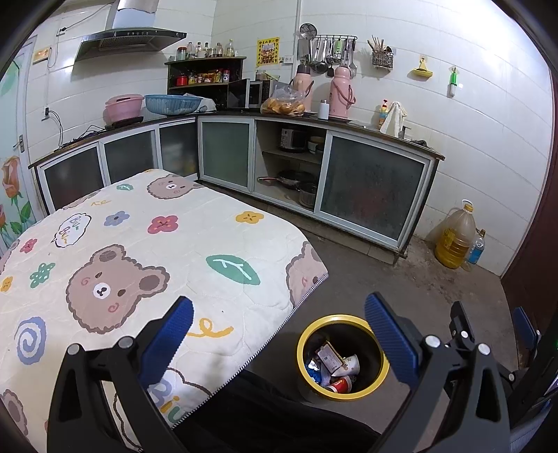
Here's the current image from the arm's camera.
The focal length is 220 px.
The point at (118, 147) farther than the point at (311, 332) by (mm)? Answer in JSON. Answer: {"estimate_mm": 520}
The point at (378, 168) farther than the point at (208, 266) by (mm)? Answer in JSON. Answer: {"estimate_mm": 673}
The point at (322, 64) farther than the point at (351, 382) by (mm)? Answer in JSON. Answer: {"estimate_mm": 704}
Along the viewing direction, how far away is the point at (387, 339) (mm)? Answer in JSON. Answer: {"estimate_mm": 82}
